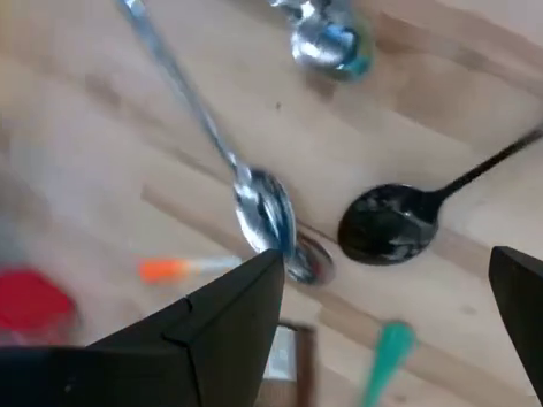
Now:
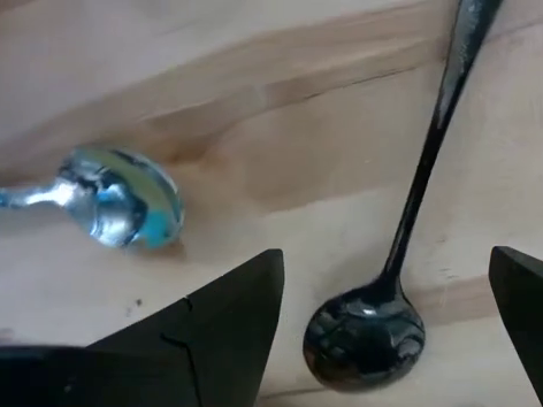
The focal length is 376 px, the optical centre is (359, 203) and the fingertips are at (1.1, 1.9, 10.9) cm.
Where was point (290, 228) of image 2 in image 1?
[399, 130]
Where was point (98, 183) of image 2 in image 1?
[336, 24]
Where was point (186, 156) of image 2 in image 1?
[383, 47]
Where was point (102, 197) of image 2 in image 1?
[335, 36]
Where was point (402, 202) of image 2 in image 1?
[475, 164]
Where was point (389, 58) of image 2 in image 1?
[531, 79]
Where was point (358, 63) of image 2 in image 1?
[514, 70]
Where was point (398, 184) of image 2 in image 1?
[481, 152]
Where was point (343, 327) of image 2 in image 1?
[375, 215]
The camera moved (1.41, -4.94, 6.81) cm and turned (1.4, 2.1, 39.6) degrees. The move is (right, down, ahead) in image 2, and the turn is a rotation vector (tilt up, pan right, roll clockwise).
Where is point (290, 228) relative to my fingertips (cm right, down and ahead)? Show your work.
Match in image 1: (399, 130)
Lens distortion: small
Corrected for the turn = (399, 130) rotated by (-1.4, -2.1, -39.6) degrees = (334, 135)
Disparity in y = 135 - 228 = -93 px
Pixels from centre = 135 - 203 = -68 px
Depth = (focal length * move down - pixels from centre * move ahead) / disparity = (376 * (-4.94) - (-68) * 6.81) / (-93) = (-1857.44 - (-463.08)) / (-93) = -1394.36 / (-93) = 15.0 cm
Right of the camera = (x - centre x) * depth / focal length = (290 - 359) * 15.0 / 376 = -2.8 cm
Down from the camera = (y - centre y) * depth / focal length = (228 - 203) * 15.0 / 376 = 1.0 cm
From the fingertips = (right, down, depth) - fingertips = (-2.8, 1.0, 15.0) - (1.1, 1.9, 10.9) = (-3.9, -0.9, 4.1) cm
Between the fingers? no
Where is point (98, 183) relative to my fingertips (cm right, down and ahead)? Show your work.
Match in image 1: (336, 24)
Lens distortion: small
Corrected for the turn = (336, 24) rotated by (-1.4, -2.1, -39.6) degrees = (218, 93)
Disparity in x = 218 - 98 = 120 px
Pixels from centre = 218 - 359 = -141 px
Depth = (focal length * move right - pixels from centre * move ahead) / disparity = (376 * 1.41 - (-141) * 6.81) / 120 = (530.16 - (-960.21)) / 120 = 1490.37 / 120 = 12.4 cm
Right of the camera = (x - centre x) * depth / focal length = (98 - 359) * 12.4 / 376 = -8.6 cm
Down from the camera = (y - centre y) * depth / focal length = (183 - 203) * 12.4 / 376 = -0.7 cm
From the fingertips = (right, down, depth) - fingertips = (-8.6, -0.7, 12.4) - (1.1, 1.9, 10.9) = (-9.7, -2.6, 1.5) cm
Between the fingers? no
